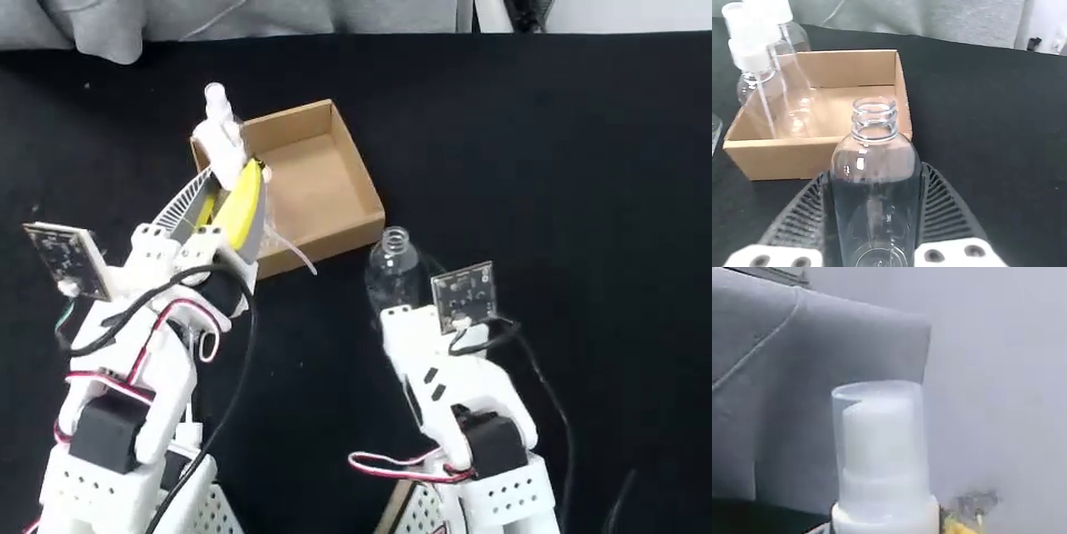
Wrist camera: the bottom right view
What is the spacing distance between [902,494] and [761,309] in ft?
1.07

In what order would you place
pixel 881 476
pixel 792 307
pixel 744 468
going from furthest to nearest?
pixel 744 468, pixel 792 307, pixel 881 476

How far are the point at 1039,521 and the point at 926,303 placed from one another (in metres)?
0.64

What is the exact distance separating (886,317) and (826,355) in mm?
74

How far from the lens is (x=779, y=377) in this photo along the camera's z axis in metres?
0.47

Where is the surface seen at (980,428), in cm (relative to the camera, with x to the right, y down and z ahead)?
(20.7, 6.2, 125.2)

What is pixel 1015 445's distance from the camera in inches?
46.33

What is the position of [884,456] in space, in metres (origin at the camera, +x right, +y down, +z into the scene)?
(-0.001, 0.012, 0.116)

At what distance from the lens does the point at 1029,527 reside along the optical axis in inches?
44.18

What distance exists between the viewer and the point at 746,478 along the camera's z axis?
0.52 m

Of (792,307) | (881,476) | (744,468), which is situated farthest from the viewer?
(744,468)

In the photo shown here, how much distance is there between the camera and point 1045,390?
1.14 m

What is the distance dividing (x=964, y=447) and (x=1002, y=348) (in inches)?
9.48

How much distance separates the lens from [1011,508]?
1.16 meters

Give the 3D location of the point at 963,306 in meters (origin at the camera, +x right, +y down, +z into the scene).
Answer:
(0.179, -0.225, 1.350)

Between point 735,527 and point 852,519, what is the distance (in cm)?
40.8

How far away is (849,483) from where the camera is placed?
0.392ft

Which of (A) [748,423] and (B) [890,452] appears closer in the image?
(B) [890,452]

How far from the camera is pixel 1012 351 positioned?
1221mm

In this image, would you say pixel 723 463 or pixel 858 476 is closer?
pixel 858 476

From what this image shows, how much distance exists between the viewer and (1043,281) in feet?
3.90

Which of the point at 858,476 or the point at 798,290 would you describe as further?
the point at 798,290

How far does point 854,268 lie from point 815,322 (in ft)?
4.21
